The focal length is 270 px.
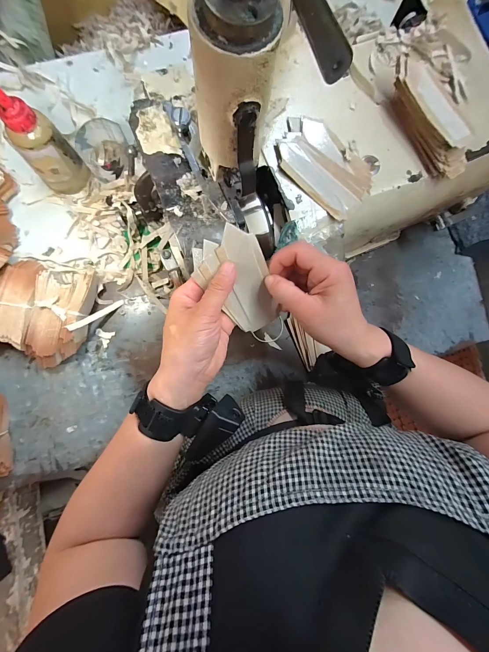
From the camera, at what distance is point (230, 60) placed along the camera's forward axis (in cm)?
14.1

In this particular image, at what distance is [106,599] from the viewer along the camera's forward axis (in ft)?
0.698

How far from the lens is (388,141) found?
1.044 feet

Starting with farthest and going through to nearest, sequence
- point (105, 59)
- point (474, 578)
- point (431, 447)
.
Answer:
point (105, 59)
point (431, 447)
point (474, 578)

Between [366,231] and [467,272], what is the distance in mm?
237

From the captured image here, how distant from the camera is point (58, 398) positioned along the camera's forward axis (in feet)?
1.298

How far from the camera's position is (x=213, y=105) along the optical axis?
0.173 metres

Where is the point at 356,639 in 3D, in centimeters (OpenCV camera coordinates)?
(5.3, 14.9, 13.0)

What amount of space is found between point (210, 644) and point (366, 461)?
0.435ft

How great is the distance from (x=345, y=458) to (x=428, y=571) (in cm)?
6.8

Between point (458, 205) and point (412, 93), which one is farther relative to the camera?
point (458, 205)

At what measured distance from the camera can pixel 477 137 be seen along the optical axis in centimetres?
33.2

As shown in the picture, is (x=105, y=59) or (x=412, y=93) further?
(x=105, y=59)

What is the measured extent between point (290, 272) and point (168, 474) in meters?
0.233

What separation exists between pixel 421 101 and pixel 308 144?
0.427 feet

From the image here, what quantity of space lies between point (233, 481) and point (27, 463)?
368 millimetres

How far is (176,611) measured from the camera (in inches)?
5.67

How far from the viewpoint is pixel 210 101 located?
0.568 ft

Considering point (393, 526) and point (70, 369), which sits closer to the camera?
point (393, 526)

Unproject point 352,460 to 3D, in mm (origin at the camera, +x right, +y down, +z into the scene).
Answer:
(77, 96, 195)

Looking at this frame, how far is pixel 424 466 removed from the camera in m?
0.189

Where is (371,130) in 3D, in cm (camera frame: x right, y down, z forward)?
(14.8, -22.6, 31.7)

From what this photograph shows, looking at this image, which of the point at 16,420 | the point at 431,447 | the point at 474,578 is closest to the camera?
the point at 474,578
